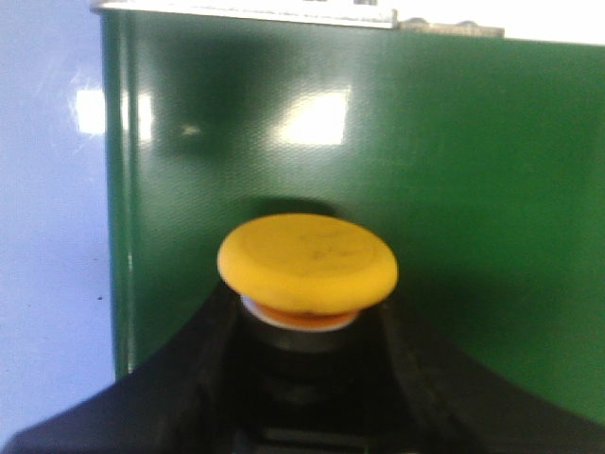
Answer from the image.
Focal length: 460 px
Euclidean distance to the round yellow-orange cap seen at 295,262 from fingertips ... 1in.
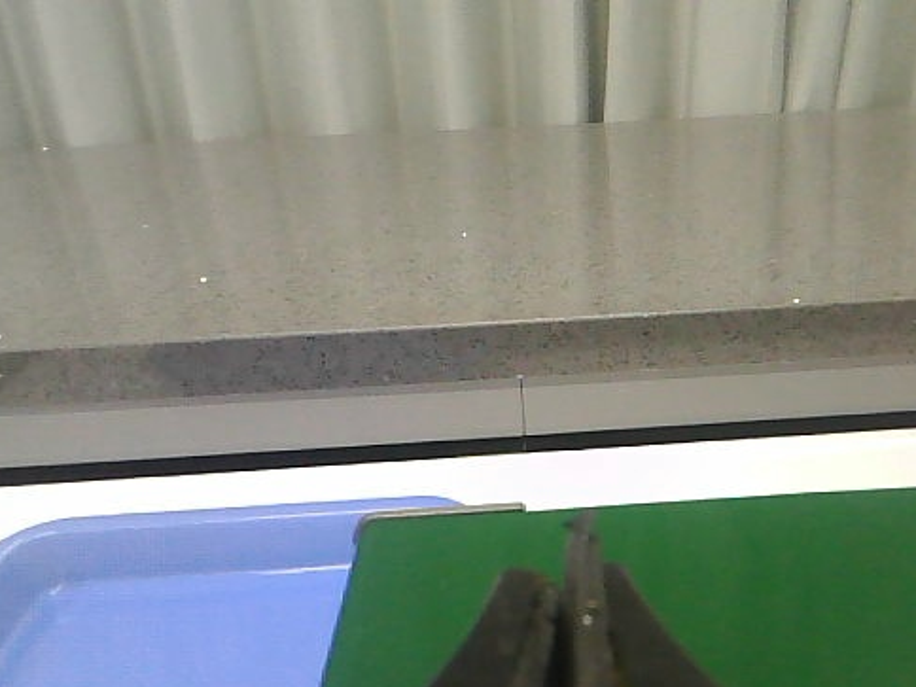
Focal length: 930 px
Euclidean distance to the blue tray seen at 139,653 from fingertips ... 16in.
